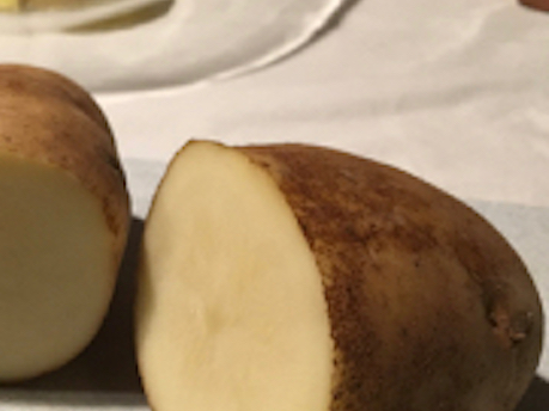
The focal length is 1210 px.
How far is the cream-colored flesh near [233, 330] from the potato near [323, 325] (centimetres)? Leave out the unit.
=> 2.8
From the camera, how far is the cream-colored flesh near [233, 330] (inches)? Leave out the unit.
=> 8.9
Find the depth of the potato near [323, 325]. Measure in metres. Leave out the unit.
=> 0.203
